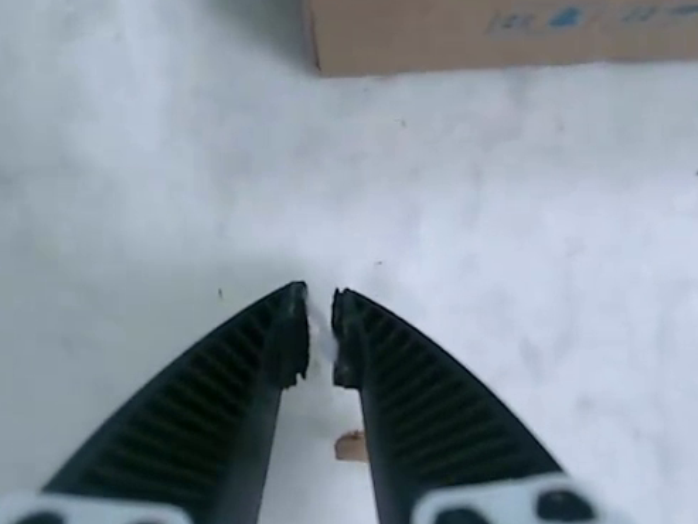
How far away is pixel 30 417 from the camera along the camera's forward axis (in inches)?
5.56

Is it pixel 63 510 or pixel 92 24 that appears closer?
pixel 63 510

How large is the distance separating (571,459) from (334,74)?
3.92 inches

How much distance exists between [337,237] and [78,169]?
2.40 inches

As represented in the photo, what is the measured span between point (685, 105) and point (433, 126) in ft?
0.187

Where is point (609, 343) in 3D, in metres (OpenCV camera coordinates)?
(0.057, 0.018, 0.140)

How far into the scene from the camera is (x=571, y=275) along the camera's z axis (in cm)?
14.1

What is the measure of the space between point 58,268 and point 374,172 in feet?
0.241

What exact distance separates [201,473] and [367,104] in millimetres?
89

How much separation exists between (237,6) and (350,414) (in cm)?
9.6

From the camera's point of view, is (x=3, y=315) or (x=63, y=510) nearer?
(x=63, y=510)

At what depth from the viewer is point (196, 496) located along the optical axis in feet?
0.285

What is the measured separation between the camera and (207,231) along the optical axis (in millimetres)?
144

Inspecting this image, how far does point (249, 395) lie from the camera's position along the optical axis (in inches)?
4.21

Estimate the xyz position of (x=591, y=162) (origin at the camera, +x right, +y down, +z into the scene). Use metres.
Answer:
(0.055, -0.023, 0.142)

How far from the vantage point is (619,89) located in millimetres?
143

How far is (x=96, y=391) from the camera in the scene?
0.141 m

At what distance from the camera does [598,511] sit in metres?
0.080

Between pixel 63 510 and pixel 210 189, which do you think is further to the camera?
pixel 210 189

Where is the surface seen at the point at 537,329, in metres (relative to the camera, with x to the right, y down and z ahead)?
(0.041, 0.015, 0.140)

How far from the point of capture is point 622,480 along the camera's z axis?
0.453ft
